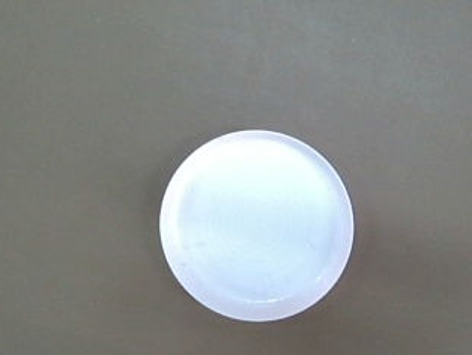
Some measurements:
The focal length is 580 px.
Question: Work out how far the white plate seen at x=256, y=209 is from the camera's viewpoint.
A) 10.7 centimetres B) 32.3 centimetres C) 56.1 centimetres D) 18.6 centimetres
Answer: C)

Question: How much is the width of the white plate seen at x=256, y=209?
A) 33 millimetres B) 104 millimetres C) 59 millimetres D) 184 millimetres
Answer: D)

